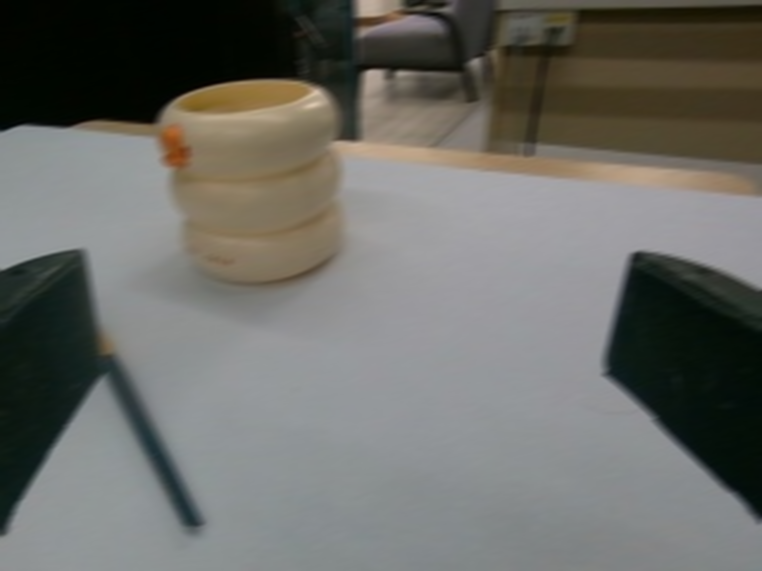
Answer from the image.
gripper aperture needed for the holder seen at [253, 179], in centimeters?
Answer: 9
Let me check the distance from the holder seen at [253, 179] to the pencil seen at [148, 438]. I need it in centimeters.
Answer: 14
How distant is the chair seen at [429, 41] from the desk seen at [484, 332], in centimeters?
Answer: 311
